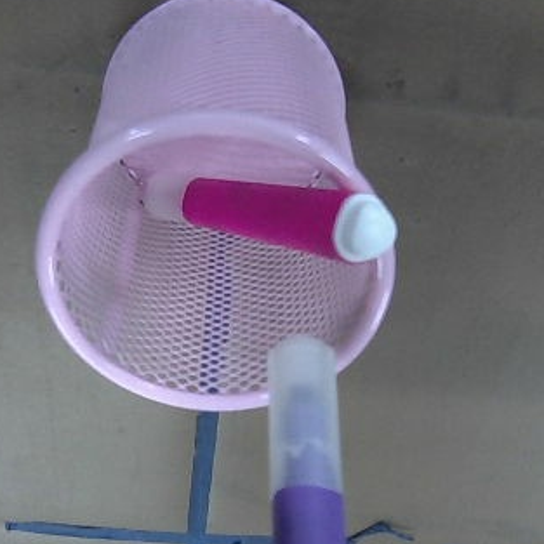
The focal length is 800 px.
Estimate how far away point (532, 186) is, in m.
0.292
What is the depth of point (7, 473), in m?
0.397
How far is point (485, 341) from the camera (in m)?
0.342
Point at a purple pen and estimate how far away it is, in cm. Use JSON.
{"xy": [306, 463], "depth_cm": 16.0}
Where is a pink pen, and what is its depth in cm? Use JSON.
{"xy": [341, 225], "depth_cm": 17.2}
